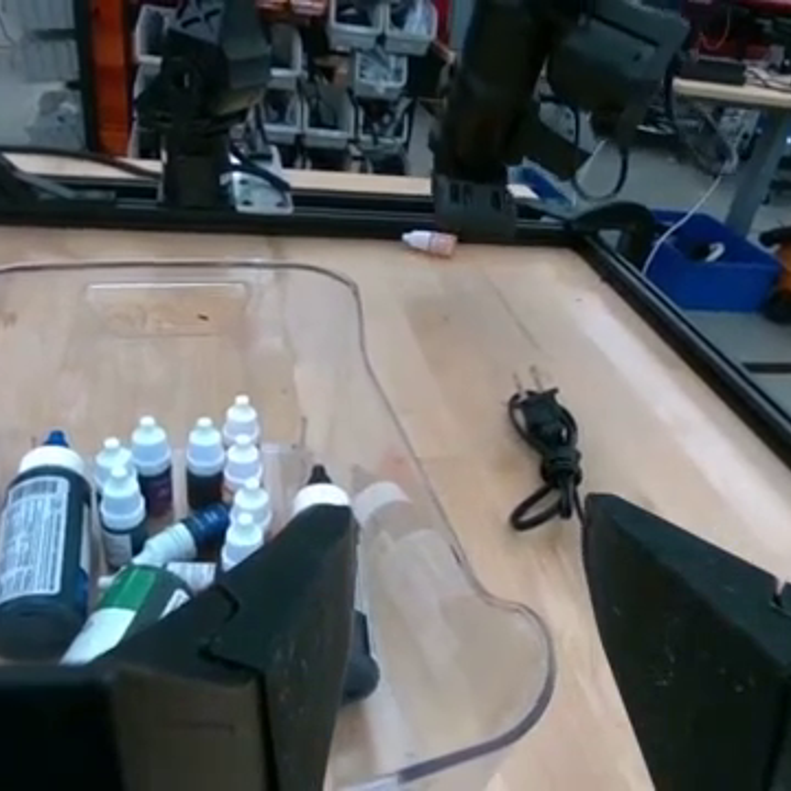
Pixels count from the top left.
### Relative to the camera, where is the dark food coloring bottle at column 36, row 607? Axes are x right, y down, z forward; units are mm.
[-130, 73, 251]

